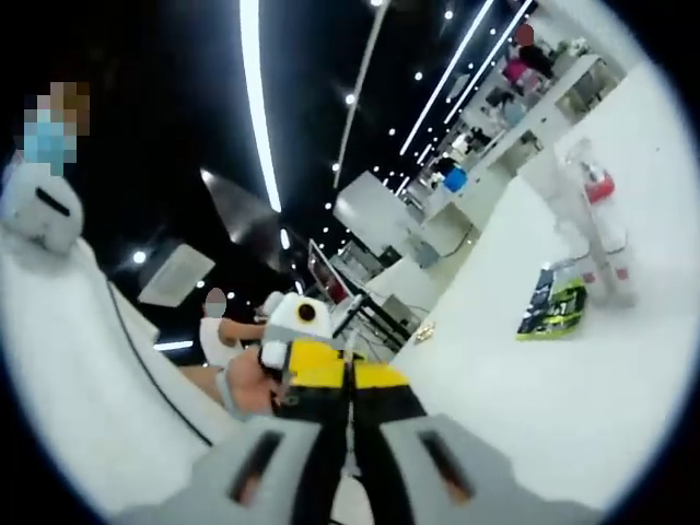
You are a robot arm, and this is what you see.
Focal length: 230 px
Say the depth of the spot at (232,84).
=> Roughly 1.42 meters.
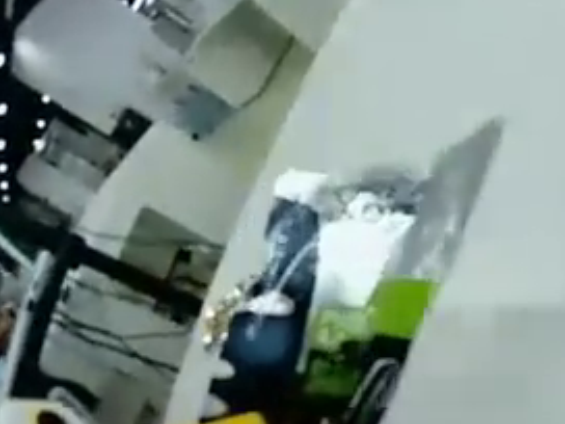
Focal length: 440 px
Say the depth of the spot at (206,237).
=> Roughly 2.00 meters.
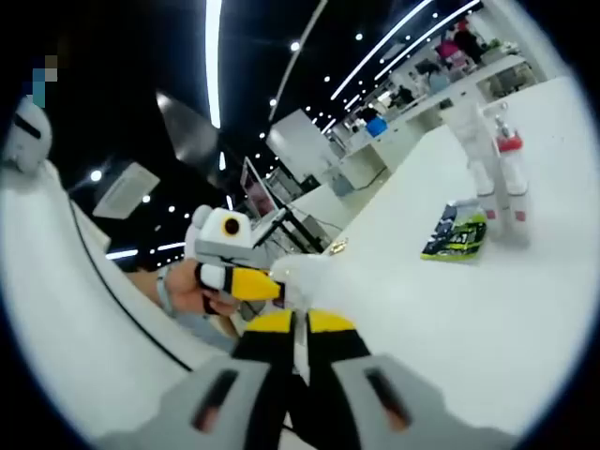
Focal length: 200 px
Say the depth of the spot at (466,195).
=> Roughly 0.30 meters.
